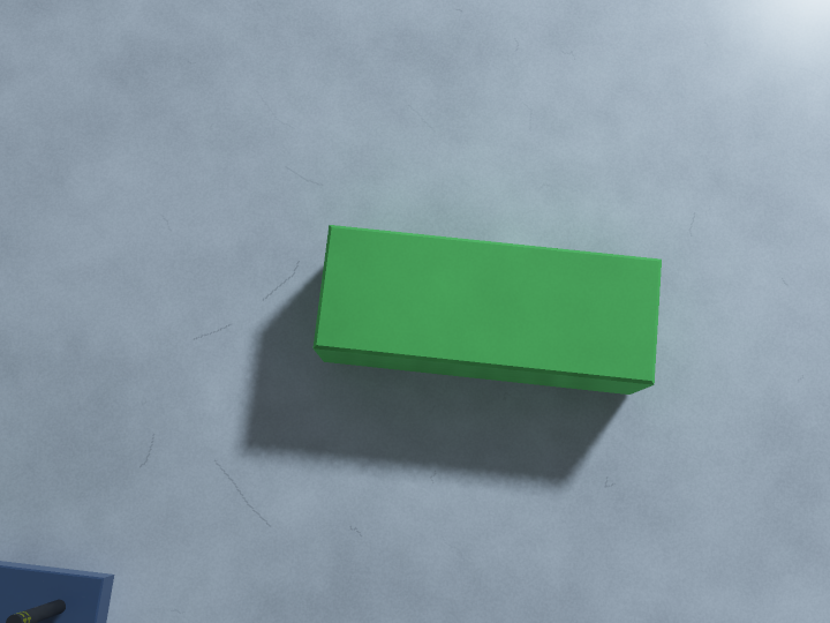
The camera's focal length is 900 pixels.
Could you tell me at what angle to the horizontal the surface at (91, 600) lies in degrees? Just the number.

1

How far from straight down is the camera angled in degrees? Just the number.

10

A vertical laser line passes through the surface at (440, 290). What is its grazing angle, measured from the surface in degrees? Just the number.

90

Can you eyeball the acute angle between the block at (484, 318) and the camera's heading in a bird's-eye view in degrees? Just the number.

83

